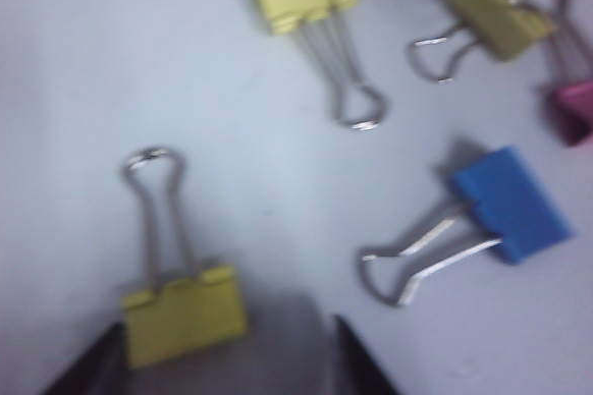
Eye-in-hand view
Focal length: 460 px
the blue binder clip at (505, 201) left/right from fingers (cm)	right by 6
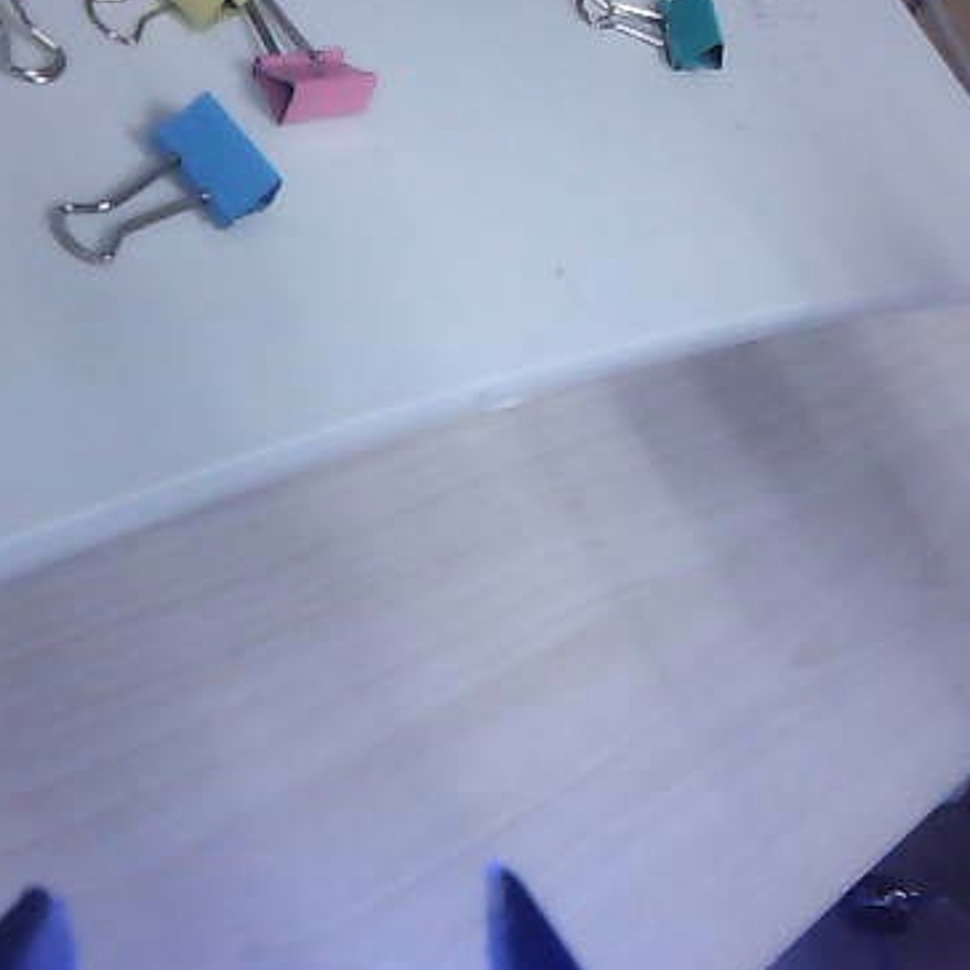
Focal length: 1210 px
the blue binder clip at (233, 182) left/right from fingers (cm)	left by 3
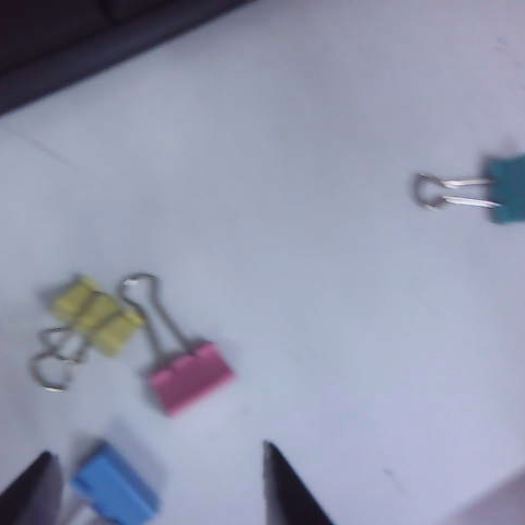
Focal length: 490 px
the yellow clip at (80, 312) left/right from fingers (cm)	left by 3
